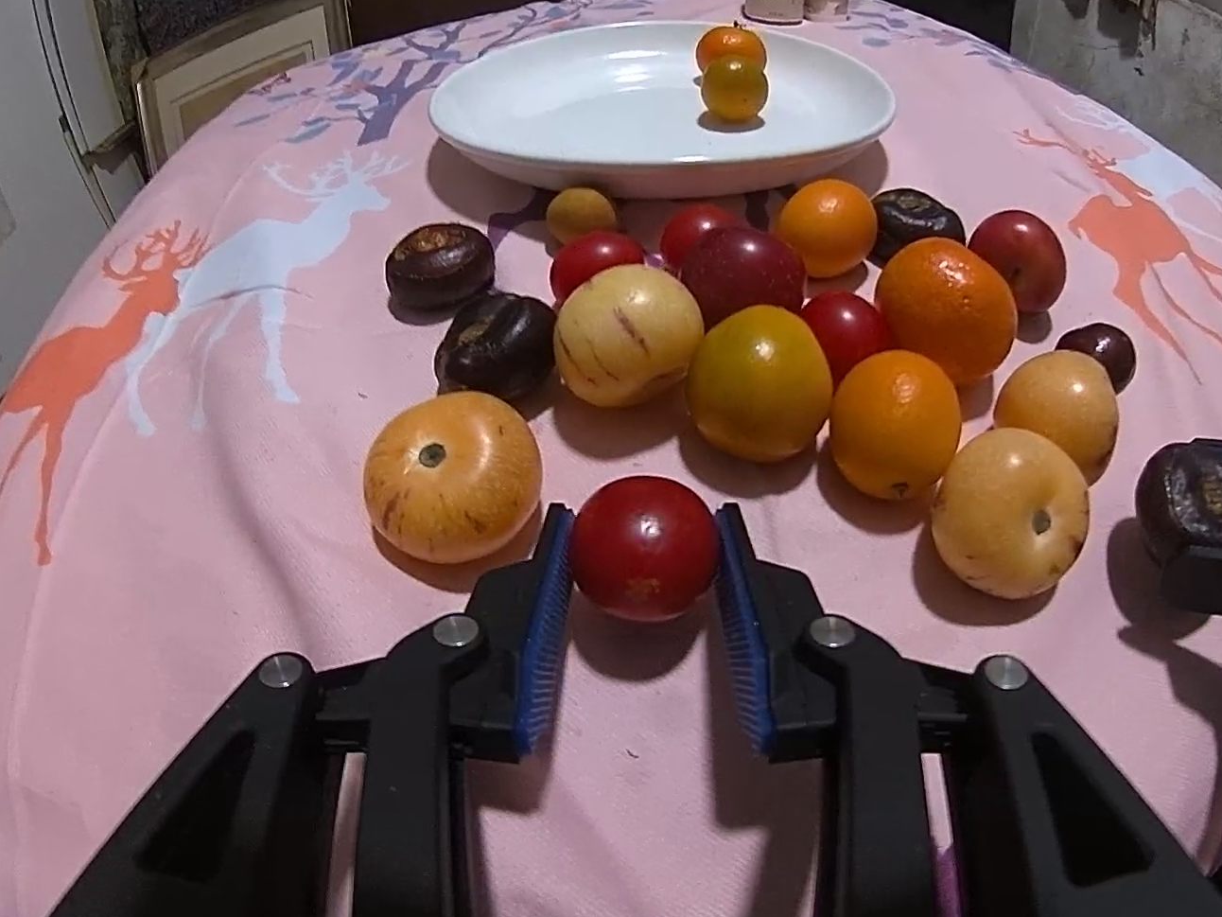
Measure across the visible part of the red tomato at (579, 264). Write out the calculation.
Real size: about 3.0 cm
Opposite edges: (550, 279), (632, 239)
Size in pixels = sqrt((632 - 550)^2 + (279 - 239)^2) = 91 px
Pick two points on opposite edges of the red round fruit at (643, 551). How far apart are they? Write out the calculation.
Real size: about 2.8 cm
Opposite edges: (630, 619), (658, 477)
Size in pixels = sqrt((658 - 630)^2 + (619 - 477)^2) = 145 px
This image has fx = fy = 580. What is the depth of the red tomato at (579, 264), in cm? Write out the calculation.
Depth = focal length * real size / size in pixels = 580 * 3.0 / 91 = 19.1 cm
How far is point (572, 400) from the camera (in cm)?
17.1
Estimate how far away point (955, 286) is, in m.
0.147
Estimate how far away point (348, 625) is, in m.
0.112
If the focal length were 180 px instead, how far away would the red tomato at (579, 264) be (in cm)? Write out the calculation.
Depth = focal length * real size / size in pixels = 180 * 3.0 / 91 = 5.9 cm
